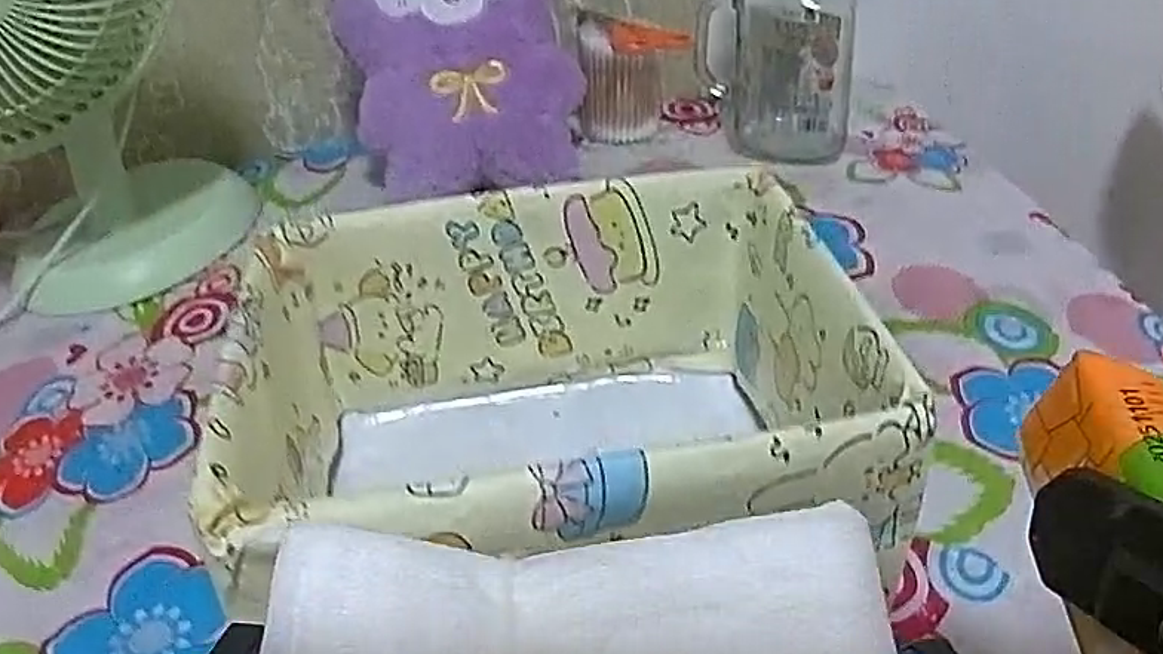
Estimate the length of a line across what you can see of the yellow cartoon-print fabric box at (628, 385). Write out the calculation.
True size ≈ 19.9 cm
Edge pixels: (205, 411), (915, 369)
Size in the image = √((915 − 205)² + (411 − 369)²) = 711 px
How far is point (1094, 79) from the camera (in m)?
0.722
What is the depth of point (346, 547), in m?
0.118
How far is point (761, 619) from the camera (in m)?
0.110
